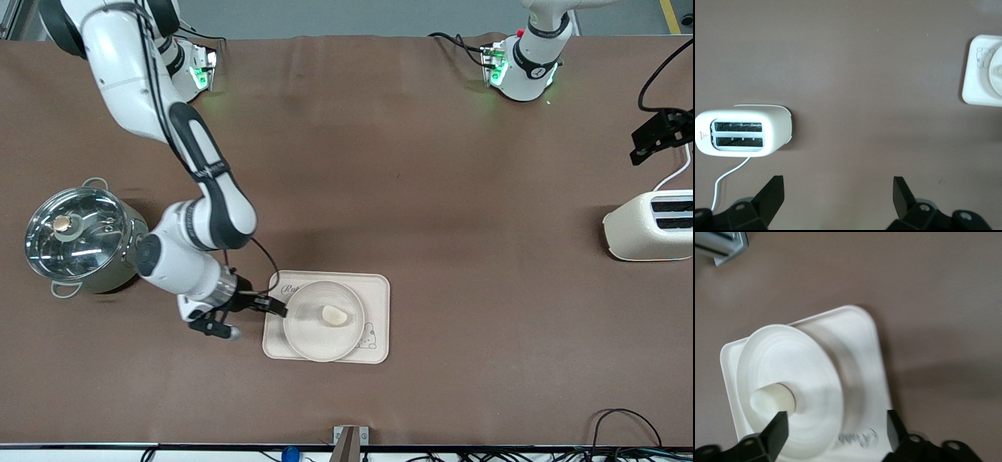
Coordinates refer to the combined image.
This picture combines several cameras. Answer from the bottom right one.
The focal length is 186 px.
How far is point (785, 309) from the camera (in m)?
0.276
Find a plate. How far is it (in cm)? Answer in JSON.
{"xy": [800, 370], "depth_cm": 27.2}
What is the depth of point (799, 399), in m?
0.281
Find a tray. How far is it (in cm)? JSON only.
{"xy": [863, 342], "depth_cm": 22.5}
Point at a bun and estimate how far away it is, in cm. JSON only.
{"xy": [771, 399], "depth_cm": 26.0}
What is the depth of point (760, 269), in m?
0.289
